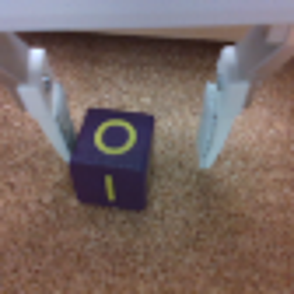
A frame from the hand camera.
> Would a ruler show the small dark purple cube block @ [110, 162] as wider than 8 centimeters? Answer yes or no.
no
